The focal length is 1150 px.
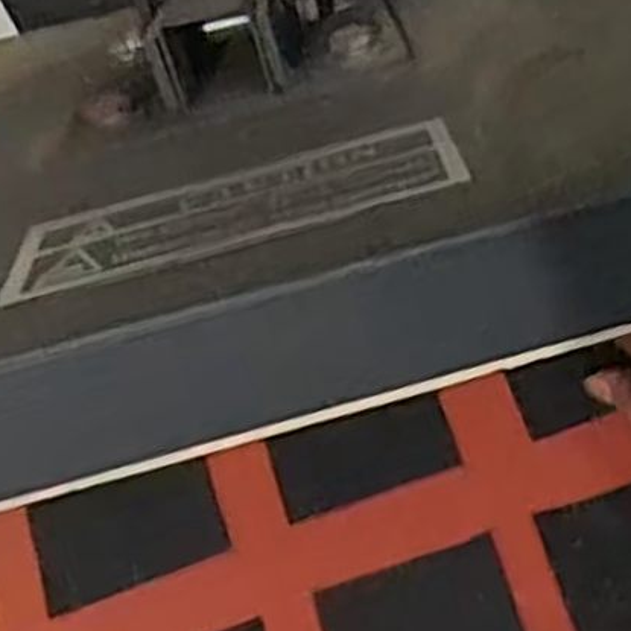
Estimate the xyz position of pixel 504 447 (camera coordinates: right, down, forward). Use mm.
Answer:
(94, 66, 569)

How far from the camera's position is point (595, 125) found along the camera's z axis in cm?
29.9

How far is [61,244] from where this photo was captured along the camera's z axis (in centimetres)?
32.2

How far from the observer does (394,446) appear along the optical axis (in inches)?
22.81

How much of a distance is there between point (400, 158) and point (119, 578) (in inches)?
13.18

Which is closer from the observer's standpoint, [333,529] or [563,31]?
[563,31]

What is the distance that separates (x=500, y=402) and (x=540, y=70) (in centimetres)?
26.2

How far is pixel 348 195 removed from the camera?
0.998 feet

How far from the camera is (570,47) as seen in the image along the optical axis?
359 millimetres

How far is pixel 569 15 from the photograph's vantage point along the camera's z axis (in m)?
0.391

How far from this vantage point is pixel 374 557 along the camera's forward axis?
0.564m

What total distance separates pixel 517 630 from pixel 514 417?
0.341 feet

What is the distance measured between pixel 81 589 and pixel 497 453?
20.9 centimetres

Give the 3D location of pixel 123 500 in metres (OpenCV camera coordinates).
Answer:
(-0.091, 0.090, 0.586)

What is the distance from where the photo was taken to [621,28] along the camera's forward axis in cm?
36.3

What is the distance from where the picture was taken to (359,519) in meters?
0.574

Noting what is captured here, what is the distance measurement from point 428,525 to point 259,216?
0.294 meters

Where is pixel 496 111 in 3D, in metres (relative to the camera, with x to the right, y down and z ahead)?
(0.052, -0.058, 0.325)

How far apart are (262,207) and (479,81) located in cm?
8.6
